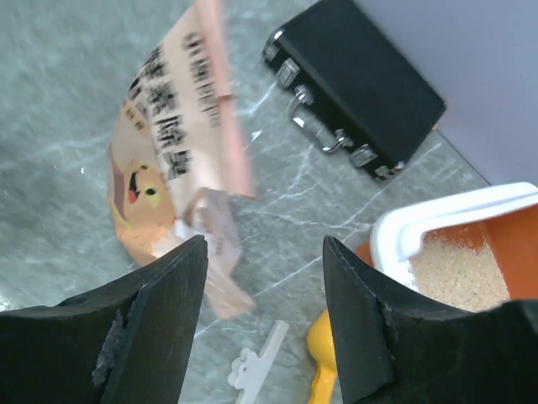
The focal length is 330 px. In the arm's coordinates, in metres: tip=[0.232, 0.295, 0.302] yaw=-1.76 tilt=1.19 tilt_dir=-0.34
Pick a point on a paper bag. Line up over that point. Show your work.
Paper bag: pixel (169, 168)
Spot straight below the gripper: (188, 277)
Gap right in the picture ~ -0.040 m
Gap up in the picture ~ 0.077 m
Picture right, in the arm's axes = (cos(yaw), sin(yaw)) = (cos(-1.76), sin(-1.76)) = (-0.188, -0.982)
Picture up, in the arm's axes = (-sin(yaw), cos(yaw)) = (0.982, -0.188)
Move = gap right * picture right + gap up * picture up = -0.040 * (-0.188, -0.982) + 0.077 * (0.982, -0.188) = (0.083, 0.025) m
New position = tip + move = (0.232, 0.295) + (0.083, 0.025) = (0.315, 0.320) m
Length of the move = sqrt(0.083**2 + 0.025**2) = 0.087 m
Lined up before the move (within 0.02 m)? 0.087 >= 0.02, so no
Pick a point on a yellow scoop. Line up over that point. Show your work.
Yellow scoop: pixel (320, 342)
Spot straight below the gripper: (188, 277)
Gap right in the picture ~ 0.165 m
Gap up in the picture ~ -0.079 m
Picture right, in the arm's axes = (cos(yaw), sin(yaw)) = (cos(-1.76), sin(-1.76)) = (-0.188, -0.982)
Picture up, in the arm's axes = (-sin(yaw), cos(yaw)) = (0.982, -0.188)
Move = gap right * picture right + gap up * picture up = 0.165 * (-0.188, -0.982) + (-0.079) * (0.982, -0.188) = (-0.109, -0.147) m
New position = tip + move = (0.232, 0.295) + (-0.109, -0.147) = (0.123, 0.148) m
Length of the move = sqrt((-0.109)**2 + (-0.147)**2) = 0.183 m
Lined up before the move (within 0.02 m)? 0.183 >= 0.02, so no
